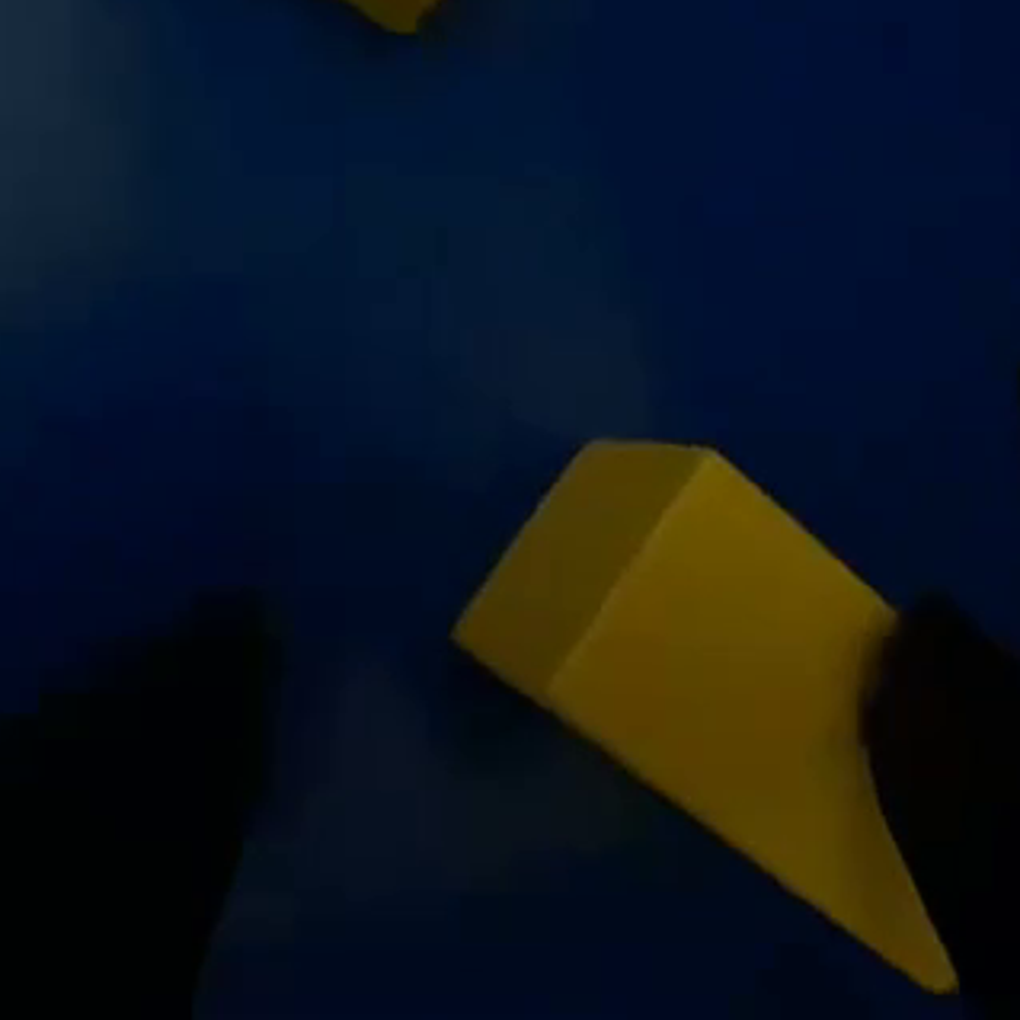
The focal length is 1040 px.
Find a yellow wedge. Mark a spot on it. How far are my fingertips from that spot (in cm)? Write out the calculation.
Where the fingertips would meet: at (558, 625), depth ≈ 10.9 cm
Yellow wedge: at (689, 653), depth ≈ 9.6 cm
Ahead = object depth - fingertip depth = 9.6 - 10.9 = -1.3 cm
Right of the fingertips ≈ 1.1 cm
Down from the fingertips ≈ 0.0 cm
Distance = sqrt(ahead^2 + right^2 + down^2) = sqrt((-1.3)^2 + 1.1^2 + 0.0^2) = 1.7 cm
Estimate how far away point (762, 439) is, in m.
0.122
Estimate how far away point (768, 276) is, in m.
0.121
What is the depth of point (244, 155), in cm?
10.6
